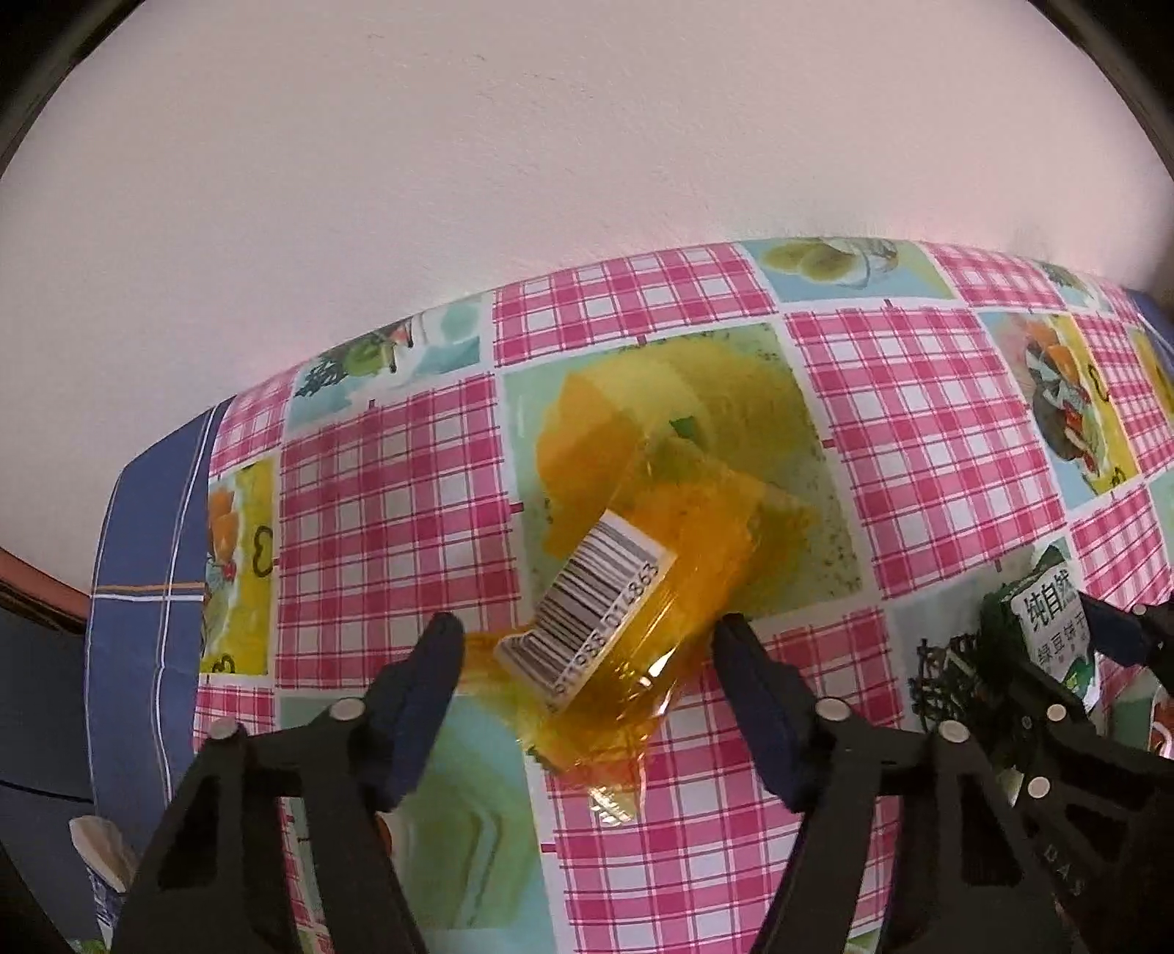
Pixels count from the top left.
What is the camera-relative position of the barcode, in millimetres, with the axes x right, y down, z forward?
[8, 14, 106]
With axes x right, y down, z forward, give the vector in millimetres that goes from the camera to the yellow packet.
[1, 41, 98]
